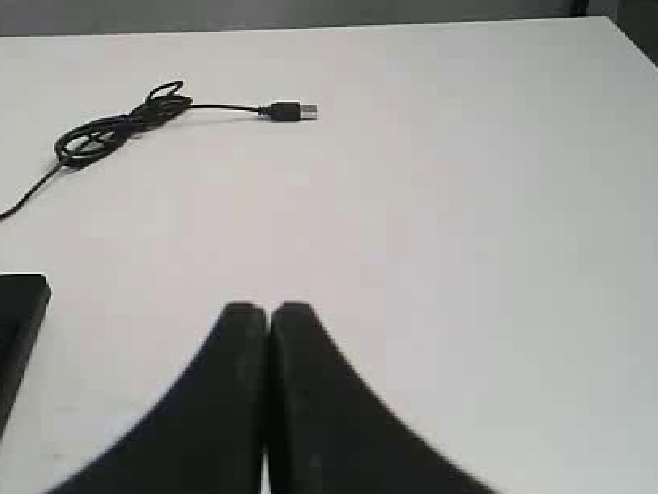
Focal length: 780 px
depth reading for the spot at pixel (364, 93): 53.8 centimetres.
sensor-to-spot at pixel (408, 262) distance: 39.1 centimetres.
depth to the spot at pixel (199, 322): 35.3 centimetres.
